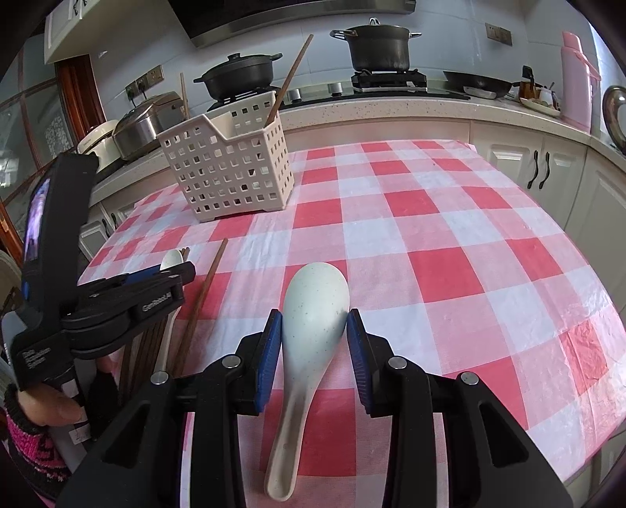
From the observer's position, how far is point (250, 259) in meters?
0.243

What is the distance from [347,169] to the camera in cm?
37.1

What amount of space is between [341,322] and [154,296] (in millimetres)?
105

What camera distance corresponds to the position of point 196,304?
20.7 centimetres

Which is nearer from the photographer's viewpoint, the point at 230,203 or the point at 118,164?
the point at 230,203

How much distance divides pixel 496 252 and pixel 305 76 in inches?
40.05

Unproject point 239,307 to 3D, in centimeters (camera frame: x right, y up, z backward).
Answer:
(-6.4, -4.2, -19.8)

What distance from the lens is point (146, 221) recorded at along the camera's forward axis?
405 millimetres

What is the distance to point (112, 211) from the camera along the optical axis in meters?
0.603

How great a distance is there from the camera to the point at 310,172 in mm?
388

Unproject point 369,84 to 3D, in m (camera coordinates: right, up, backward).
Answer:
(0.159, 0.500, -0.550)

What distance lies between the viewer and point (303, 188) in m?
0.342

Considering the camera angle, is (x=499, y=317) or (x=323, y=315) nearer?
(x=323, y=315)

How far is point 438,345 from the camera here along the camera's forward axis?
14.0 cm

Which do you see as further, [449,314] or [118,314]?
[449,314]

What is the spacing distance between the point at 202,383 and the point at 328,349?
0.068 meters

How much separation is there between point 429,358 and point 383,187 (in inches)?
9.29
